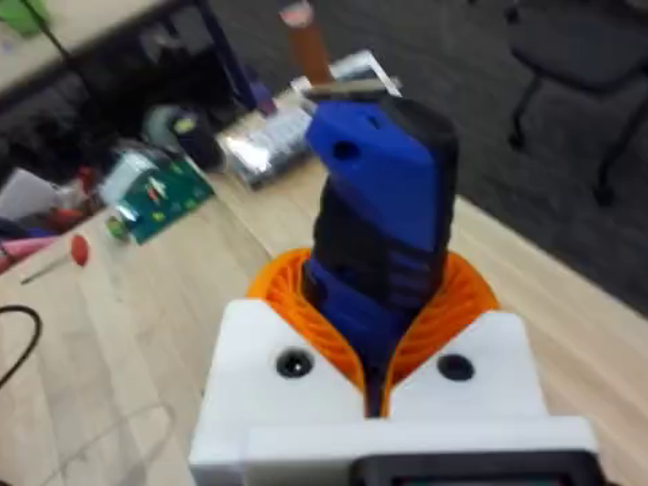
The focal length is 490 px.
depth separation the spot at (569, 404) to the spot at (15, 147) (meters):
2.33
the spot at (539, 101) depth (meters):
2.16
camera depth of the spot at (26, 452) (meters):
0.67
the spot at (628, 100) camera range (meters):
1.99
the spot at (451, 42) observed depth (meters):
2.69
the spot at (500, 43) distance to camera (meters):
2.54
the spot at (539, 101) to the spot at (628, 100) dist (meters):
0.36
